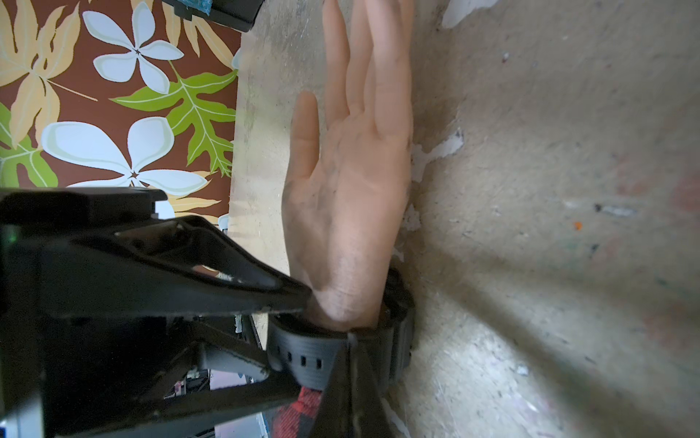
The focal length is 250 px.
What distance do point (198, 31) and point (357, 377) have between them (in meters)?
0.693

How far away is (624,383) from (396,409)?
4.32 inches

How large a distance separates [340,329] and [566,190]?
3.80 inches

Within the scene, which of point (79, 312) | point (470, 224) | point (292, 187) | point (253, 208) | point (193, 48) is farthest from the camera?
point (193, 48)

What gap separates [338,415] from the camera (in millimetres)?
63

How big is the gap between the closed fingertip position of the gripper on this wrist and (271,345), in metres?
0.042

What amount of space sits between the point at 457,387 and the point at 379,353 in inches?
1.72

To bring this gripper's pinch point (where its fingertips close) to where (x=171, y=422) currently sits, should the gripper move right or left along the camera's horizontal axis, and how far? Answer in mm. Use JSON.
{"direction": "left", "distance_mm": 66}

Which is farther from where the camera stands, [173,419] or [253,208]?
[253,208]

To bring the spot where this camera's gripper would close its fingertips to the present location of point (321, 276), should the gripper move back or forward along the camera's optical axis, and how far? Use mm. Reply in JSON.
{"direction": "forward", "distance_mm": 17}

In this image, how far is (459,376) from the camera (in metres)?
0.113

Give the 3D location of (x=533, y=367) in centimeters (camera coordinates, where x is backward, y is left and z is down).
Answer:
(-8.9, -6.7, 5.1)

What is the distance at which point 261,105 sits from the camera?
1.269 feet

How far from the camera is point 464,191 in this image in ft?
0.365

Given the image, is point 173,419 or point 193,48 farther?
point 193,48

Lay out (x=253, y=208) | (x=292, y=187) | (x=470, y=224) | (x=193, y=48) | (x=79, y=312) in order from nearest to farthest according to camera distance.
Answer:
1. (x=79, y=312)
2. (x=470, y=224)
3. (x=292, y=187)
4. (x=253, y=208)
5. (x=193, y=48)

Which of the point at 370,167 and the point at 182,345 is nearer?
the point at 370,167

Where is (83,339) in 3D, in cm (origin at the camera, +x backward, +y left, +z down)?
(-8.9, 9.6, 4.1)

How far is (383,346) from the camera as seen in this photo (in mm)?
105

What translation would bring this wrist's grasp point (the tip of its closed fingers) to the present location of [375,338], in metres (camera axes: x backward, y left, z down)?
(-0.007, -0.011, -0.004)

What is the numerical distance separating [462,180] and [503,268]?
3.9 centimetres

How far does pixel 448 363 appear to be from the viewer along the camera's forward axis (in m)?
0.118

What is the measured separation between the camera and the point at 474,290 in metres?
0.107

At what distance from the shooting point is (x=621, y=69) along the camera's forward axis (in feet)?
0.236

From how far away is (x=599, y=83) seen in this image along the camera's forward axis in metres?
0.076

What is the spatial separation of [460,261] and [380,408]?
0.231 feet

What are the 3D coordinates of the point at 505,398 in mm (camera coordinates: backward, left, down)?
(-97, -62, 66)
